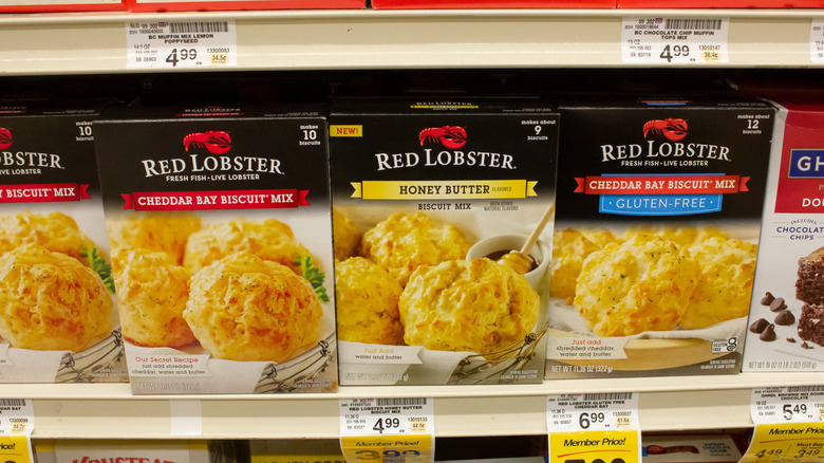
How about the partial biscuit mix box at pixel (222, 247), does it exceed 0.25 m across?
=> Nope
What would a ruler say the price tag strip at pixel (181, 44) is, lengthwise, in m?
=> I'd say 0.067 m.
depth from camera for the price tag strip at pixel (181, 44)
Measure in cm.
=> 65.4 cm, roughly.
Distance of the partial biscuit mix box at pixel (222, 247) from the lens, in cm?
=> The partial biscuit mix box at pixel (222, 247) sits about 69.8 cm away.
